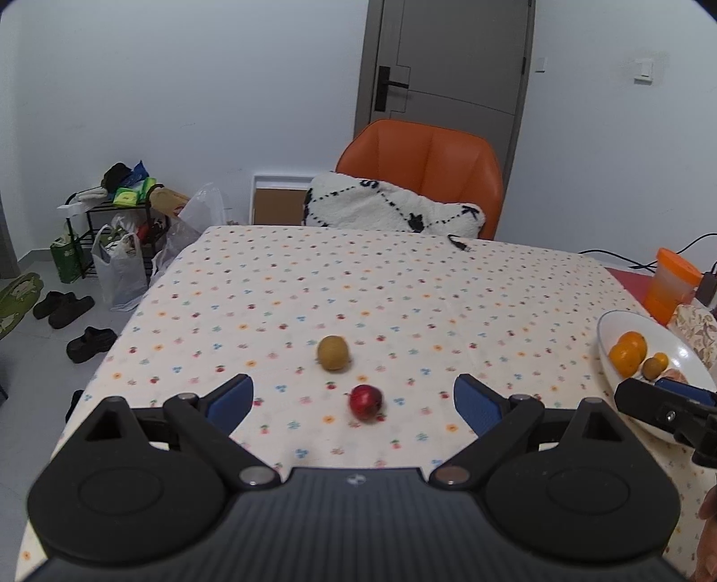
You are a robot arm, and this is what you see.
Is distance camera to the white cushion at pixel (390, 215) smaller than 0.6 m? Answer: No.
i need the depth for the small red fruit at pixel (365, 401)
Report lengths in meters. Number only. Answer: 0.213
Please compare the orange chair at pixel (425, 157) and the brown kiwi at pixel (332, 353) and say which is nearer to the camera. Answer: brown kiwi
